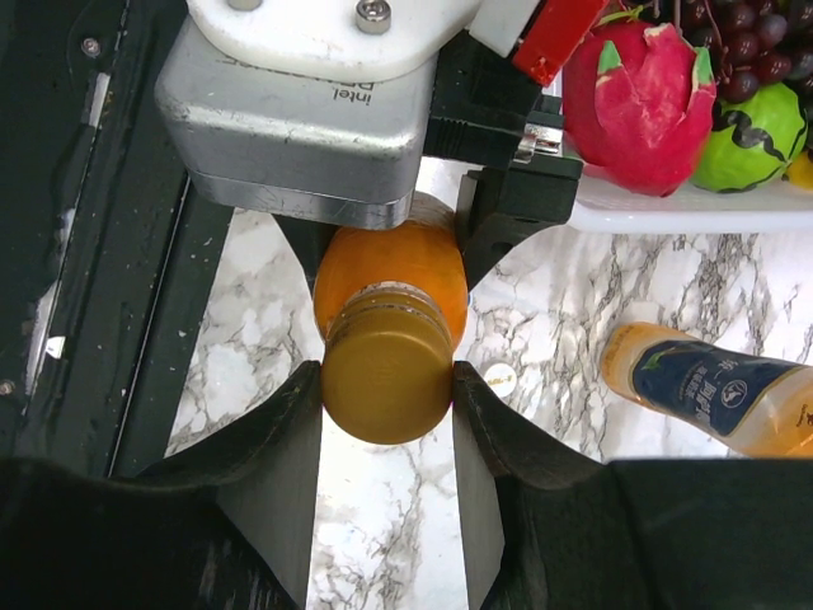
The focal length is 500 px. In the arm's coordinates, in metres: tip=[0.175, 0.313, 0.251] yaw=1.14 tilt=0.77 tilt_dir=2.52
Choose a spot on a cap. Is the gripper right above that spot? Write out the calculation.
Cap: at (388, 346)
Spot straight below the gripper: (389, 373)
Error right in the image ≈ -0.003 m
Error up in the image ≈ 0.011 m
Image right, in the arm's axes = (cos(yaw), sin(yaw)) = (cos(1.14), sin(1.14)) = (0.418, 0.909)
Image up, in the arm's axes = (-sin(yaw), cos(yaw)) = (-0.909, 0.418)
Move = error right × image right + error up × image up = -0.003 × (0.418, 0.909) + 0.011 × (-0.909, 0.418) = (-0.011, 0.002) m
New position = tip + move = (0.175, 0.313) + (-0.011, 0.002) = (0.164, 0.315) m
Distance to move = √((-0.011)² + 0.002²) = 0.011 m
Lined up (within 0.02 m)? 0.011 < 0.02, so yes
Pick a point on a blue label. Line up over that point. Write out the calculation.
Blue label: at (704, 384)
Spot straight below the gripper: (389, 373)
Error right in the image ≈ 0.217 m
Error up in the image ≈ -0.049 m
Image right, in the arm's axes = (cos(yaw), sin(yaw)) = (cos(1.14), sin(1.14)) = (0.418, 0.909)
Image up, in the arm's axes = (-sin(yaw), cos(yaw)) = (-0.909, 0.418)
Move = error right × image right + error up × image up = 0.217 × (0.418, 0.909) + (-0.049) × (-0.909, 0.418) = (0.135, 0.177) m
New position = tip + move = (0.175, 0.313) + (0.135, 0.177) = (0.310, 0.490) m
Distance to move = √(0.135² + 0.177²) = 0.223 m
Lined up before moving (within 0.02 m)? 0.223 ≥ 0.02, so no
